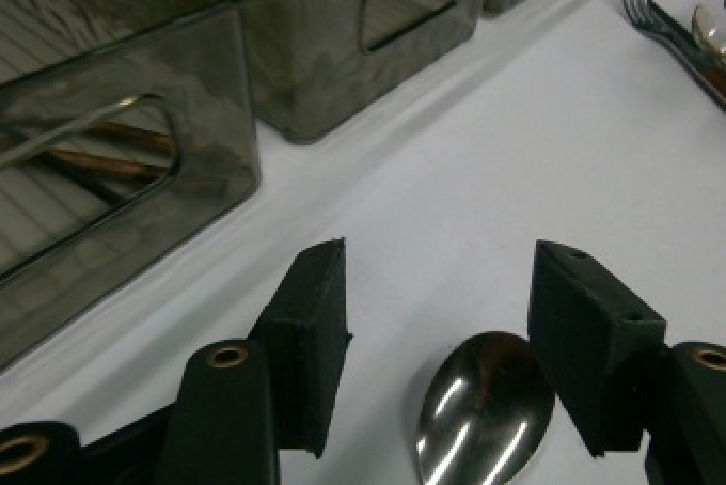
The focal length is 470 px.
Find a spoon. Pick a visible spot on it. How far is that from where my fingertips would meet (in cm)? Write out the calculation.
Where the fingertips would meet: at (438, 278), depth ≈ 11.4 cm
Spoon: at (487, 398), depth ≈ 14.5 cm
Ahead = object depth − fingertip depth = 14.5 − 11.4 = 3.1 cm
Right of the fingertips ≈ 1.8 cm
Down from the fingertips ≈ 4.0 cm
Distance = √(ahead² + right² + down²) = √(3.1² + 1.8² + 4.0²) = 5.4 cm
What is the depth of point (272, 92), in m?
0.192
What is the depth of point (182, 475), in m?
0.048
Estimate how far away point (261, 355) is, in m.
0.067
